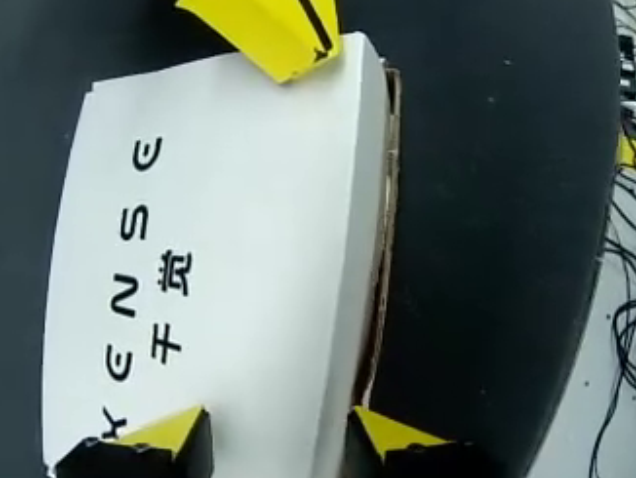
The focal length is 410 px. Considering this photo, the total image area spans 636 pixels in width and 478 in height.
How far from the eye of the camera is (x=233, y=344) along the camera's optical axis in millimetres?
107

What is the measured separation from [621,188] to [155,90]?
37.62 inches

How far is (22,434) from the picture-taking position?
0.203 metres

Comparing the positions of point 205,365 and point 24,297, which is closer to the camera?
point 205,365

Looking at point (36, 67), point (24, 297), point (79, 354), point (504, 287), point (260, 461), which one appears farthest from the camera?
point (36, 67)

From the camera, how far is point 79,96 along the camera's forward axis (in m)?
0.222

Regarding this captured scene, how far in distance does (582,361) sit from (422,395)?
2.523 feet

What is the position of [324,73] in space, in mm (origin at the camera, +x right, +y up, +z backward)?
(3, 55, -129)

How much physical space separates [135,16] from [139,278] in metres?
0.194

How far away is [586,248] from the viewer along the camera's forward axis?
0.480ft

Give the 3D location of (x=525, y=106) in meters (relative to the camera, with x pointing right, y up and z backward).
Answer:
(0.092, 0.059, -0.159)

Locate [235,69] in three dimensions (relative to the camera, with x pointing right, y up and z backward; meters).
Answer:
(-0.030, 0.064, -0.142)

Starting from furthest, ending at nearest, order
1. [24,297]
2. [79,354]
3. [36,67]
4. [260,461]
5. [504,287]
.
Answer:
[36,67] > [24,297] > [504,287] > [79,354] > [260,461]

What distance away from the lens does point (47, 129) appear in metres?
0.226

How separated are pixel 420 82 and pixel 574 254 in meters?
0.099

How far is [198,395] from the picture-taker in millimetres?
109

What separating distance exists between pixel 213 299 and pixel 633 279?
0.918 m

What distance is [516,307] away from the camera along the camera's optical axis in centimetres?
15.1

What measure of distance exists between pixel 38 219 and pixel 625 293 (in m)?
0.969

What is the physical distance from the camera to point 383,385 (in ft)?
0.521

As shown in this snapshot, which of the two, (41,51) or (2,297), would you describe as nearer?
(2,297)

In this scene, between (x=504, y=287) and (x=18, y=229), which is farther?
(x=18, y=229)

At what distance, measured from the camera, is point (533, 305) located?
0.149 meters
